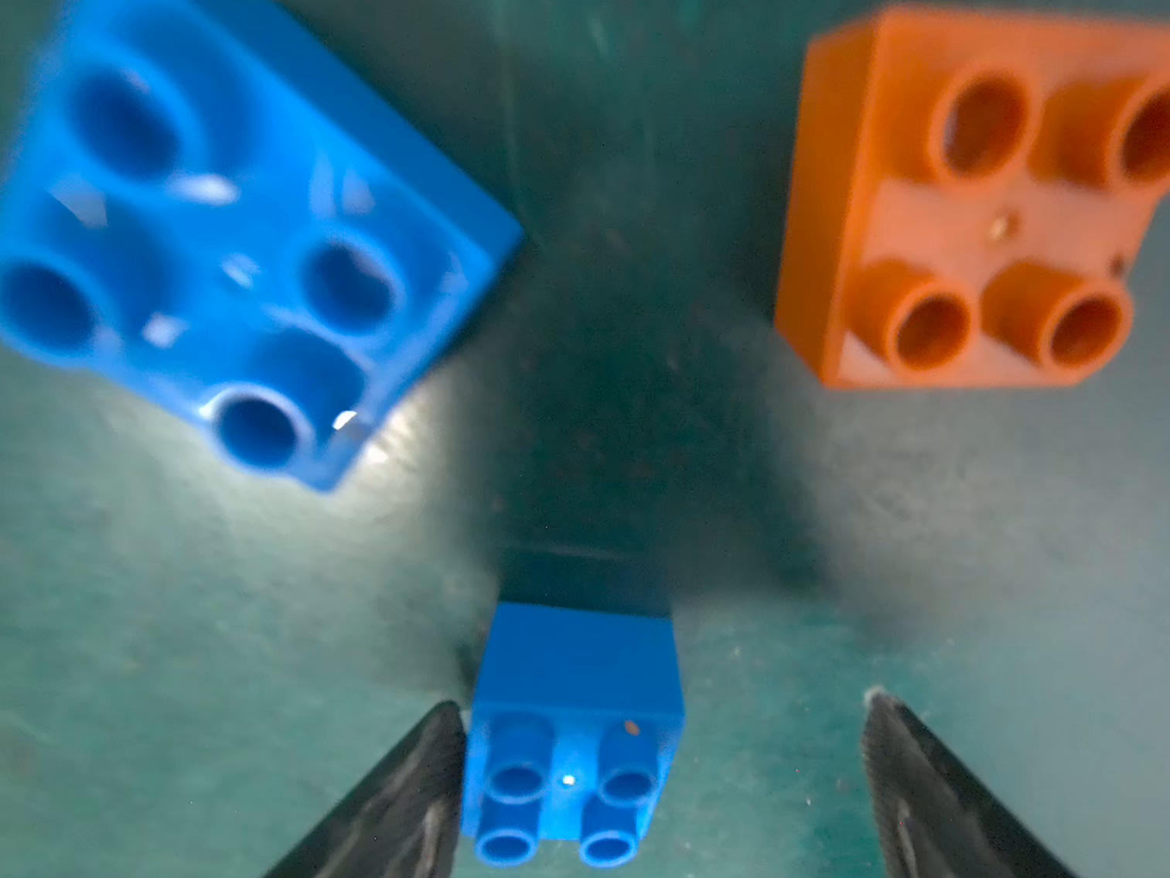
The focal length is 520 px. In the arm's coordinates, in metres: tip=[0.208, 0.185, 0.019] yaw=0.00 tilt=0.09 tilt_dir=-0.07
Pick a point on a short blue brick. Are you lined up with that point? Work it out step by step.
Short blue brick: pixel (572, 736)
Going straight down, the gripper lands at: (657, 734)
Offset right in the image ≈ -0.014 m
Offset up in the image ≈ 0.014 m
Image right, in the arm's axes = (cos(yaw), sin(yaw)) = (cos(0.00), sin(0.00)) = (1.000, 0.000)
Image up, in the arm's axes = (-sin(yaw), cos(yaw)) = (0.000, 1.000)
Move = offset right × image right + offset up × image up = -0.014 × (1.000, 0.000) + 0.014 × (0.000, 1.000) = (-0.014, 0.014) m
Target = tip + move = (0.208, 0.185) + (-0.014, 0.014) = (0.194, 0.199) m
Distance to move = √((-0.014)² + 0.014²) = 0.01980 m
Lined up (within 0.02 m)? 0.01980 < 0.02, so yes
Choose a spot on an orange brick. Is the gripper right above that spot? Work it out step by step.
Orange brick: pixel (986, 199)
Going straight down, the gripper lands at: (657, 734)
Offset right in the image ≈ 0.031 m
Offset up in the image ≈ 0.084 m
Image right, in the arm's axes = (cos(yaw), sin(yaw)) = (cos(0.00), sin(0.00)) = (1.000, 0.000)
Image up, in the arm's axes = (-sin(yaw), cos(yaw)) = (0.000, 1.000)
Move = offset right × image right + offset up × image up = 0.031 × (1.000, 0.000) + 0.084 × (0.000, 1.000) = (0.031, 0.084) m
Target = tip + move = (0.208, 0.185) + (0.031, 0.084) = (0.239, 0.269) m
Distance to move = √(0.031² + 0.084²) = 0.090 m
Lined up (within 0.02 m)? 0.090 ≥ 0.02, so no
